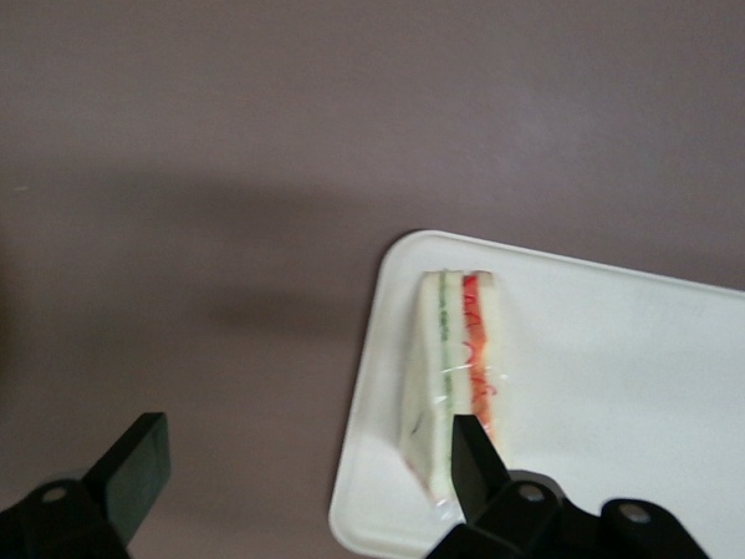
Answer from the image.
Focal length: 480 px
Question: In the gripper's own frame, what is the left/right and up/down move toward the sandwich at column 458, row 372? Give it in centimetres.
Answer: right 7.9cm, down 3.5cm

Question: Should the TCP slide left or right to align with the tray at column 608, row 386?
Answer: right

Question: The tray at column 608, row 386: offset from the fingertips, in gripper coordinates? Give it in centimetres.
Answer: right 20.5cm, down 6.8cm, forward 18.2cm

